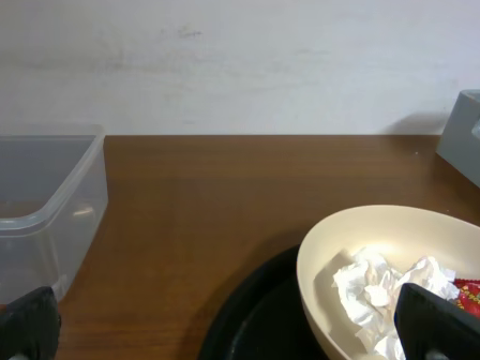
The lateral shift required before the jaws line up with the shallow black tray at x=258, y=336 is twenty-three millimetres to the right.
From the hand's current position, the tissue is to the right.
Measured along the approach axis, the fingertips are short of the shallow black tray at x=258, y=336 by one hundred twenty-one millimetres.
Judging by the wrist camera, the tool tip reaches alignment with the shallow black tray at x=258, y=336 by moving down.
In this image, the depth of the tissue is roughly two hundred eighty-five millimetres.
